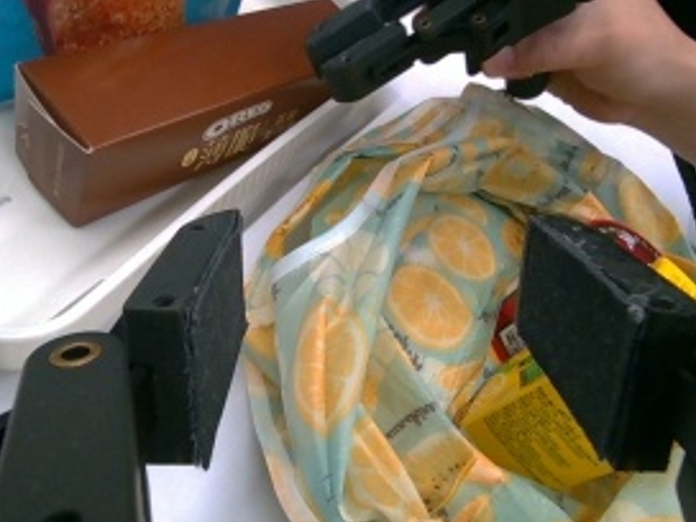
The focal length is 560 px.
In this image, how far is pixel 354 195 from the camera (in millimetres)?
269

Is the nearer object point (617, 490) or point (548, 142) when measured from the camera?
point (617, 490)

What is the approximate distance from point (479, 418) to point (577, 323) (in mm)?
154

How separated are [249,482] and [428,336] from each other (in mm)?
117

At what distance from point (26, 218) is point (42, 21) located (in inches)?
3.33

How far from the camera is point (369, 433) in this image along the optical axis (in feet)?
0.60

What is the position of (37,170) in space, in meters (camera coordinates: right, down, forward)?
(-0.131, -0.038, 0.227)

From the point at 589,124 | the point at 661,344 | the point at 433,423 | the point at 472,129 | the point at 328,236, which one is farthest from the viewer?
the point at 589,124

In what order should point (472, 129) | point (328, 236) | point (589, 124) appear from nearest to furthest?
1. point (328, 236)
2. point (472, 129)
3. point (589, 124)

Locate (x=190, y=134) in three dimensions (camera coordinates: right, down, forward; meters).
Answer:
(-0.068, -0.055, 0.236)

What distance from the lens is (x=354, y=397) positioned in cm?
17.8

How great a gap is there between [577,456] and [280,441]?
10.8cm

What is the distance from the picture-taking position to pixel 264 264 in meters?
0.24

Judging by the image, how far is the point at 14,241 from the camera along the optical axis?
22.0 cm

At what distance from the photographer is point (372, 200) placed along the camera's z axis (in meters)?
0.23

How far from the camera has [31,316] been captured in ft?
0.68

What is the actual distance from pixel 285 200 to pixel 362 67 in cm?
8.6

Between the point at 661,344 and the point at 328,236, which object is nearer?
the point at 661,344

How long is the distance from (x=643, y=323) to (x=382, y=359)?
13.3cm

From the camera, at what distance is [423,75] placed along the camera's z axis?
16.96 inches

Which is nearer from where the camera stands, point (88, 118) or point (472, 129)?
point (88, 118)

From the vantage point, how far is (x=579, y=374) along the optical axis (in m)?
0.09

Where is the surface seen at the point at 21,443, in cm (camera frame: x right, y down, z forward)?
(-3.3, 1.8, 5.5)
